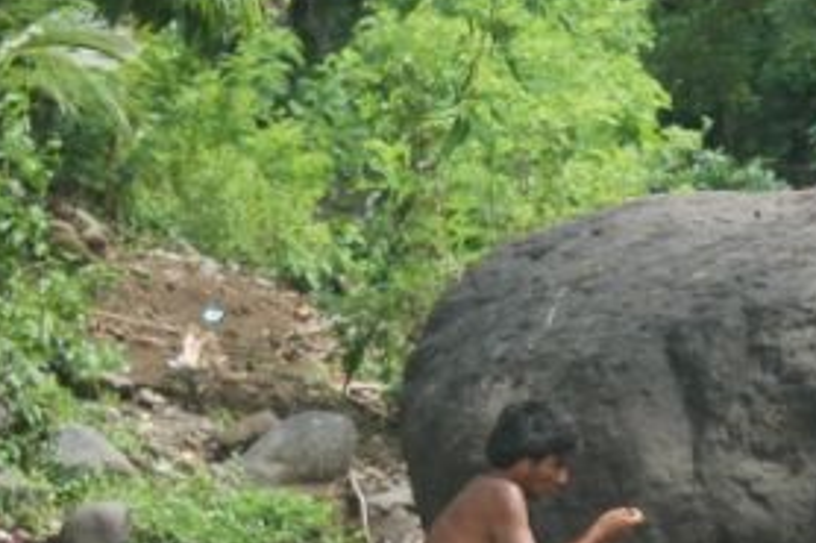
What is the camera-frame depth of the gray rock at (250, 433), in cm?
1376.6
